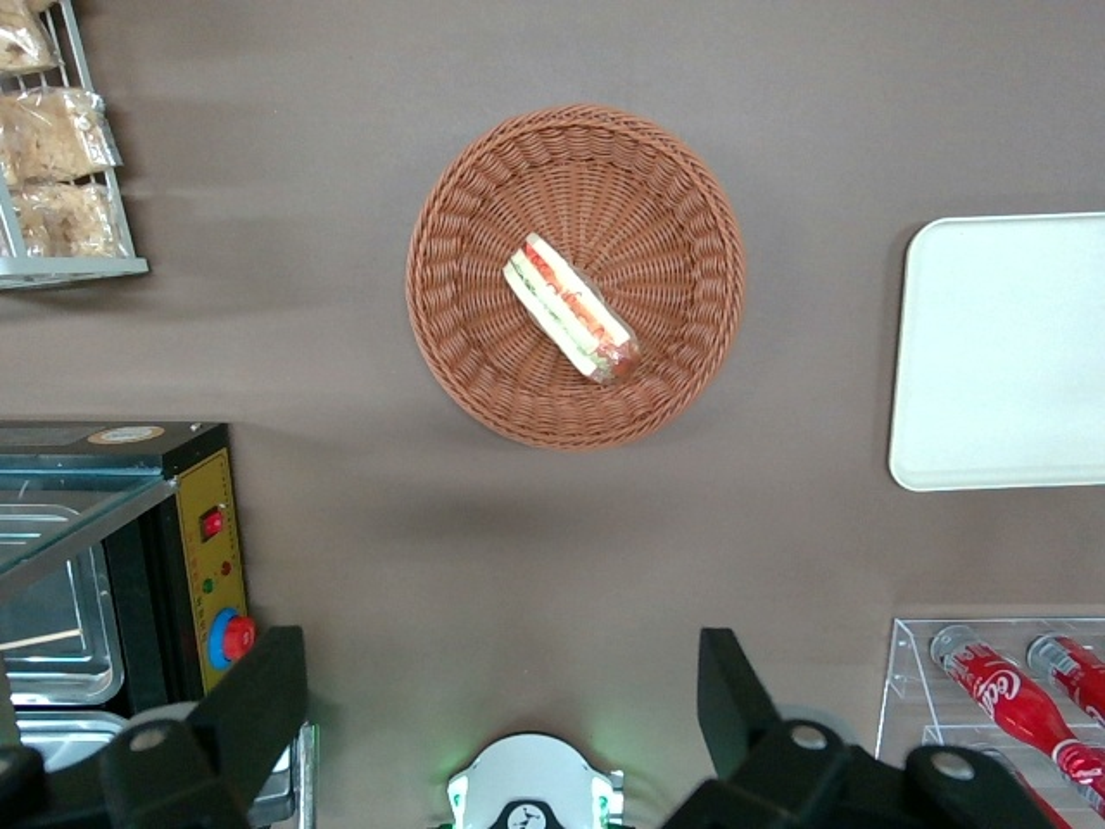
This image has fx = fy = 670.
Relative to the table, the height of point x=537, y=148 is 27mm.
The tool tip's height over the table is 502mm.
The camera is 647mm above the table.
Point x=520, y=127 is 50mm above the table.
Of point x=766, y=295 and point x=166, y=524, point x=166, y=524 is higher.
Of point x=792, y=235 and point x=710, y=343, point x=792, y=235 is lower.
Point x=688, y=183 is 45mm above the table.
